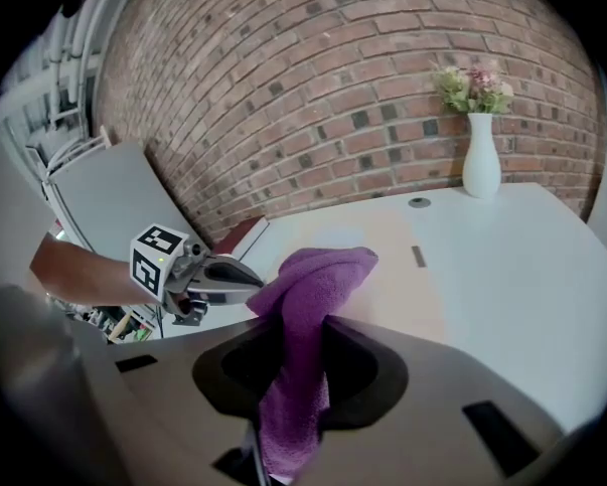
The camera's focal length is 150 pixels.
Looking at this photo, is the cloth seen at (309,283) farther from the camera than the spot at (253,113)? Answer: no
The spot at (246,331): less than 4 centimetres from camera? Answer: no
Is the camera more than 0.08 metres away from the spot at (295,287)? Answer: yes
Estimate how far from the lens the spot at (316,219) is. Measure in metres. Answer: ~0.490 metres
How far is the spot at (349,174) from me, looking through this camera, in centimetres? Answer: ~43.6 centimetres
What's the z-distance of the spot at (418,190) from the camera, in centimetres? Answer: ~39.0 centimetres
